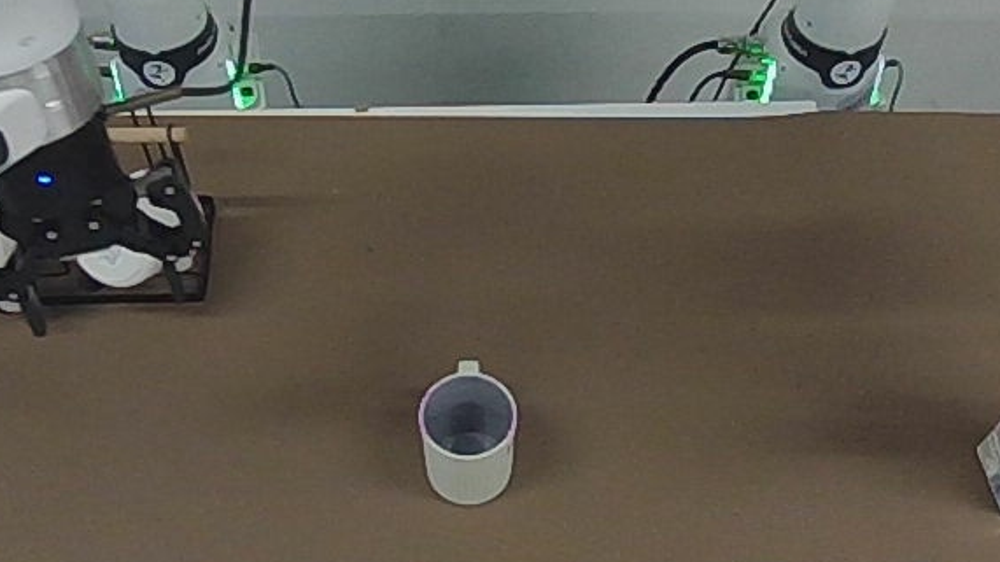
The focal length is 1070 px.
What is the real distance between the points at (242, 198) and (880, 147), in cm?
71.4
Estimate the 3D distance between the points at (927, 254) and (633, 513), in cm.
44.6
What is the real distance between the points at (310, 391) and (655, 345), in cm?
34.0
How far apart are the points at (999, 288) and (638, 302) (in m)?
0.374
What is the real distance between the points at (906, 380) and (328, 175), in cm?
64.1
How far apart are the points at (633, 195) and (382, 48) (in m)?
0.917
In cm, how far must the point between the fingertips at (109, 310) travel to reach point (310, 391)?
31.2
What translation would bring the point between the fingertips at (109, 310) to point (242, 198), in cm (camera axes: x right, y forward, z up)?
-1.6, 43.3, 12.6
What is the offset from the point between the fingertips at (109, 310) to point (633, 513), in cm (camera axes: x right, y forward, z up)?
38.4, 22.5, -17.9
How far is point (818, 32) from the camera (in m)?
1.286
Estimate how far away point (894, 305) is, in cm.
109.0
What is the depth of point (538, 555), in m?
0.931
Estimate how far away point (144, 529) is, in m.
0.937
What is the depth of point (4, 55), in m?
0.543
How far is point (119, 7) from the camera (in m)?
1.218
